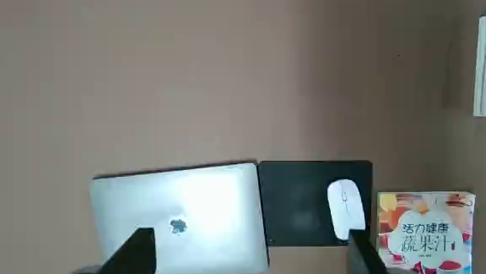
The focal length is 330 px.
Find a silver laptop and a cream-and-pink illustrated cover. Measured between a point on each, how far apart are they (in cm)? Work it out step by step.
Silver laptop: at (203, 211), depth ≈ 59.8 cm
Cream-and-pink illustrated cover: at (424, 238), depth ≈ 59.9 cm
Difference in the image plane ≈ 40.9 cm
Depth difference = 59.9 - 59.8 = 0.1 cm
Distance = √(difference in the image plane² + depth difference²) = √(40.9² + 0.1²) = 40.9 cm
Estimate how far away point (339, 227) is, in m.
0.589
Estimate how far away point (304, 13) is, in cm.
56.3
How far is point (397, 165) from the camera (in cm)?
59.8
